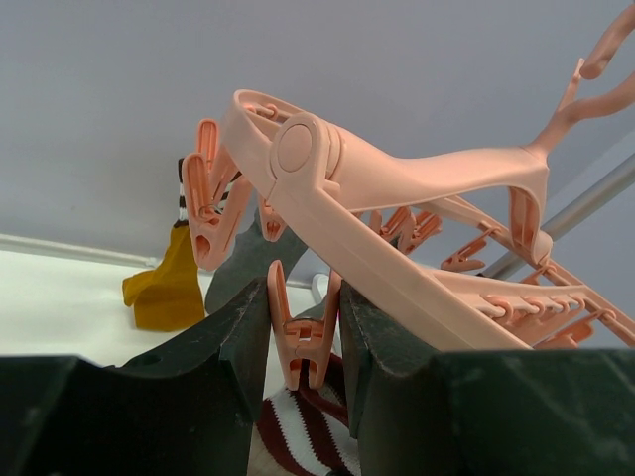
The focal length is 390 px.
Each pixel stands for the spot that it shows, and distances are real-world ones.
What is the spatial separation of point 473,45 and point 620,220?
0.376 m

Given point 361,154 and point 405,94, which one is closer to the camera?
point 361,154

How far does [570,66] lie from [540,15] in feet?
0.331

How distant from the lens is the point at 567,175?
0.634 meters

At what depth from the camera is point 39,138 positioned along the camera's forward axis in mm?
377

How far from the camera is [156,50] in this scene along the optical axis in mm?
350

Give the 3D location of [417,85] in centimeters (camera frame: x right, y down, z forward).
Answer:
(11.3, -18.4, 45.1)

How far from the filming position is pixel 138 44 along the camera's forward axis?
0.342 metres

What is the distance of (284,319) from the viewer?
0.138 meters

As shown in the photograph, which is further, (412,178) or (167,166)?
(167,166)

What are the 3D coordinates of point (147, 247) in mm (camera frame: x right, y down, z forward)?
(-232, 5, 518)

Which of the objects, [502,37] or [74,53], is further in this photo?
[502,37]

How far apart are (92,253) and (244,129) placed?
43.1 cm

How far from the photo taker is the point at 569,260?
0.633m

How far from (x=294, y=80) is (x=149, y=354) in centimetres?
38.2

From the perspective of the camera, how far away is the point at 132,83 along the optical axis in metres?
0.366

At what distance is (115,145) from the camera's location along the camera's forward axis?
1.332 feet
